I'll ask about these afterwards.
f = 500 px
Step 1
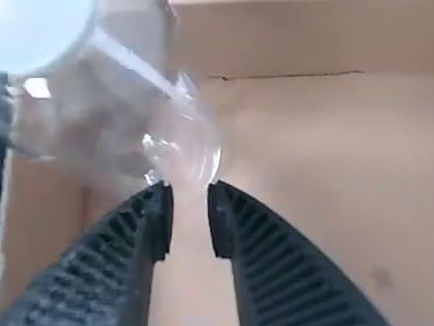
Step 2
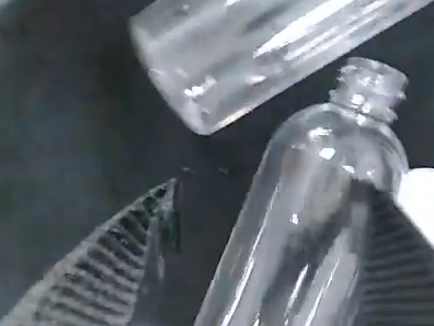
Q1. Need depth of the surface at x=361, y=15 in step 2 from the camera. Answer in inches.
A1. About 5.2 inches from the camera.

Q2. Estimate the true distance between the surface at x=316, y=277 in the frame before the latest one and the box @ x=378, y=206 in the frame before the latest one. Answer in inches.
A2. The distance is about 2.7 inches.

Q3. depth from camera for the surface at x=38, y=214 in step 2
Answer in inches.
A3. That's 7.1 inches.

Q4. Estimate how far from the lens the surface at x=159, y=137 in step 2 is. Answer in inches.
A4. The surface at x=159, y=137 in step 2 sits about 6.6 inches away.

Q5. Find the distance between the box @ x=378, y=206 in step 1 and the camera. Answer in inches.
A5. Roughly 6.3 inches.

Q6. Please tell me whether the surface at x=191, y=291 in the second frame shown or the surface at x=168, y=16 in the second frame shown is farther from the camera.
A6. I'd go with the surface at x=191, y=291 in the second frame shown.

